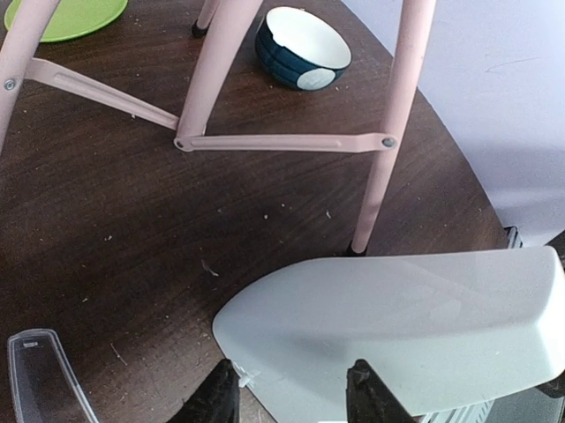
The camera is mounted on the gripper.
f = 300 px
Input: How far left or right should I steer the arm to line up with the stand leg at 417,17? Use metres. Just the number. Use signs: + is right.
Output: 0.048
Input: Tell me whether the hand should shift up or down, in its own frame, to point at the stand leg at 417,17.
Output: up
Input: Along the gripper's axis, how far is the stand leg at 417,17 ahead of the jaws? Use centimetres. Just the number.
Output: 5.3
